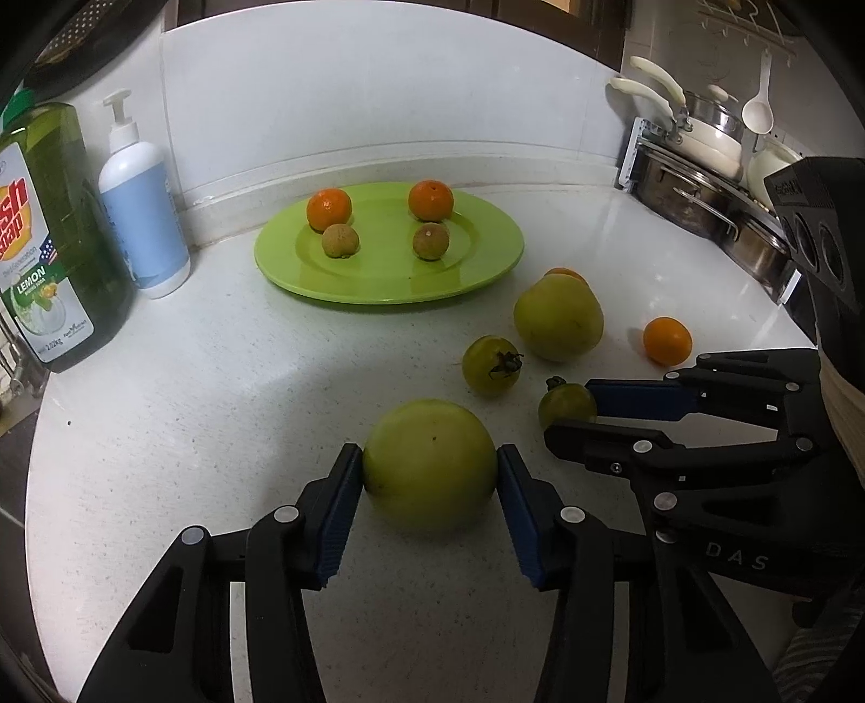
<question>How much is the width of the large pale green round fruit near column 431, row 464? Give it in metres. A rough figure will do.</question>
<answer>About 0.04m.</answer>
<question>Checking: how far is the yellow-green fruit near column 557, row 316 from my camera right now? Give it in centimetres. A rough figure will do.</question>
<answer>About 16cm.</answer>
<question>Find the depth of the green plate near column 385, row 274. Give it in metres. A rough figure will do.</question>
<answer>About 0.23m.</answer>
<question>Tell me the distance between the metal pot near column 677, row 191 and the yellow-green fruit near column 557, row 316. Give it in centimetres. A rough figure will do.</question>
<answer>About 48cm.</answer>
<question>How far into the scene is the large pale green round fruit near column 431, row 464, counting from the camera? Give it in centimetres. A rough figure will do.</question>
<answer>About 10cm.</answer>
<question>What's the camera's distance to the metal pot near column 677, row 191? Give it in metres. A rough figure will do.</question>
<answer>About 0.37m.</answer>
